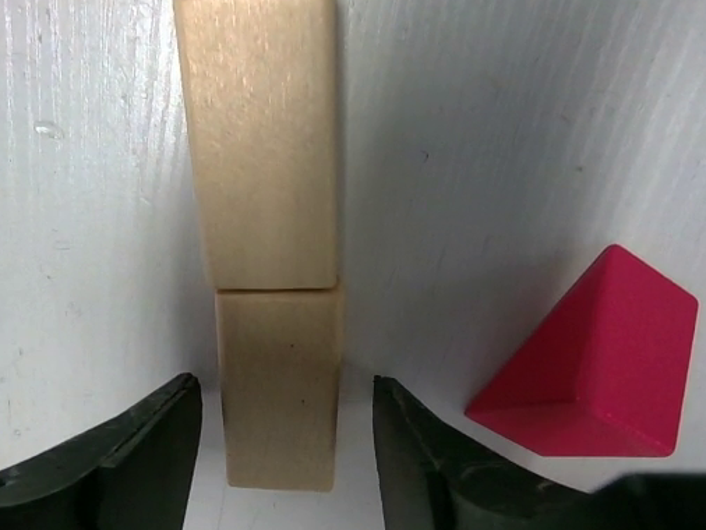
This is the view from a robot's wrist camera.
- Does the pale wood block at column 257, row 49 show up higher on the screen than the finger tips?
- yes
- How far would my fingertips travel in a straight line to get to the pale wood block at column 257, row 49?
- 8.4 cm
